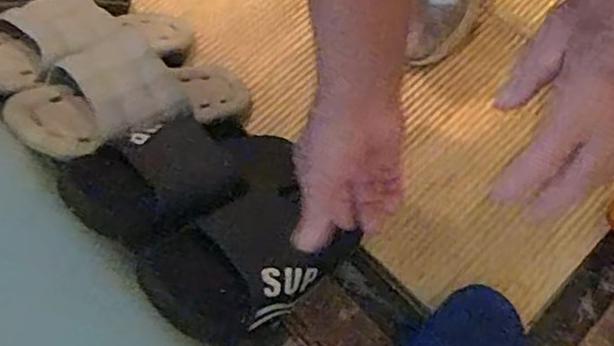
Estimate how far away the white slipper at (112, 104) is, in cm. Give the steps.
Edges: (4, 123), (225, 70)
Physical size across the view: about 23.6 cm
Size in pixels = sqrt((225 - 4)^2 + (123 - 70)^2) = 227 px
Focal length: about 630 px
Distance = focal length * physical size / size in pixels = 630 * 23.6 / 227 = 65.5 cm
